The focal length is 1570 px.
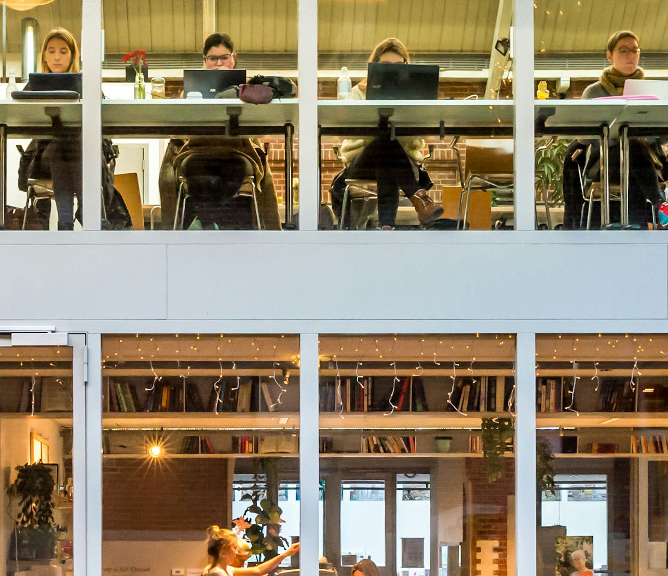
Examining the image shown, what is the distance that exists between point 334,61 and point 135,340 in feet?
6.66

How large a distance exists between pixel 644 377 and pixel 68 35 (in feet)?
13.0

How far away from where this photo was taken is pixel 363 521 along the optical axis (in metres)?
9.01

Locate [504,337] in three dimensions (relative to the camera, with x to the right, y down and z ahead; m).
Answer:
(0.99, 0.29, 9.11)

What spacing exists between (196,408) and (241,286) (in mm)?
752

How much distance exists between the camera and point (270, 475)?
9014mm

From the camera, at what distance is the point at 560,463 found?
29.7 feet

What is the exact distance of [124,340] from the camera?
29.6ft

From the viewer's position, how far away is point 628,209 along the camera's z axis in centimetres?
925

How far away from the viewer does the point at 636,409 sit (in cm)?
911

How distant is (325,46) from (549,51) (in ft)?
4.38

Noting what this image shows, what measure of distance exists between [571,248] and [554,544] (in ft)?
5.62

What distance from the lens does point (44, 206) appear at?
916 cm

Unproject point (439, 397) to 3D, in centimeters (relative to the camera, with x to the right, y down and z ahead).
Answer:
(61, 64, 909)

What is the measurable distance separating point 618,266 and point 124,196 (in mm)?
2917

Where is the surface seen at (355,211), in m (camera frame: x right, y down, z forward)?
(0.12, -0.45, 9.17)

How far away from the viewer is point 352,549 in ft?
29.5

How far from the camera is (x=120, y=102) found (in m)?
9.25
